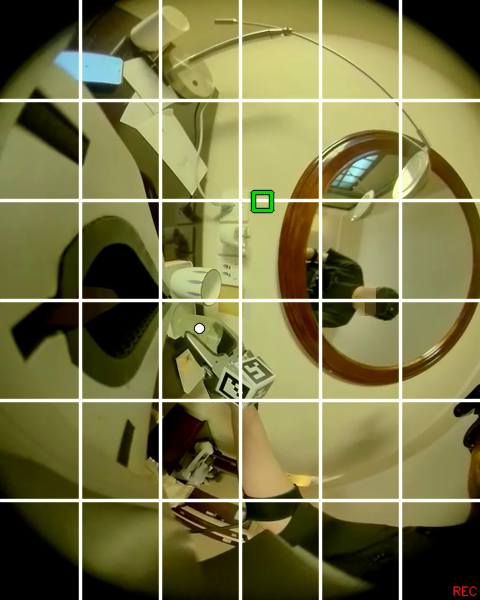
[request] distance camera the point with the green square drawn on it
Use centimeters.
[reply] 34.0 centimeters
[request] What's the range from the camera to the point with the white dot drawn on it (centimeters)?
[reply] 30.6 centimeters
